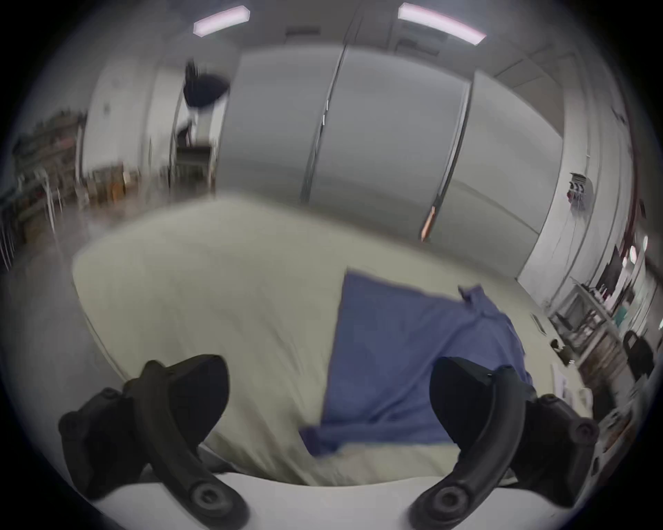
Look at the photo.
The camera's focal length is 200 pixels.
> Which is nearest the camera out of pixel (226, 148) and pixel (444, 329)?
Pixel (444, 329).
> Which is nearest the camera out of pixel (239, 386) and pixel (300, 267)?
Pixel (239, 386).
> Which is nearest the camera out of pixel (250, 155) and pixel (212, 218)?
Pixel (212, 218).
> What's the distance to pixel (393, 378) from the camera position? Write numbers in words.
Twenty-eight centimetres.
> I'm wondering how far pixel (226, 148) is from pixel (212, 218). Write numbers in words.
One hundred thirty-six centimetres.
